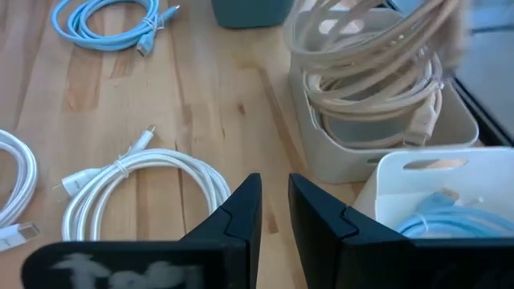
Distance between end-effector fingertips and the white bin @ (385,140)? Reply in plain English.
Distance from the fingertips to the white bin @ (385,140): 6.4 inches.
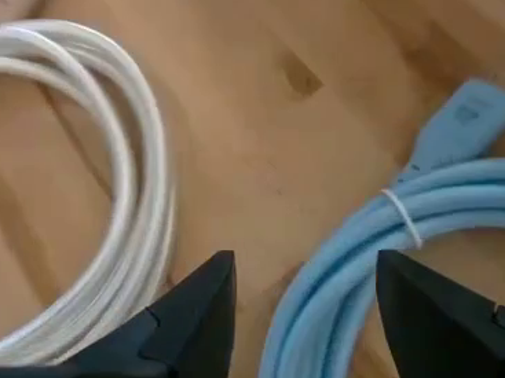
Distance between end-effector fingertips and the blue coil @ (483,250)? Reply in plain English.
Distance from the fingertips to the blue coil @ (483,250): 2.6 inches.
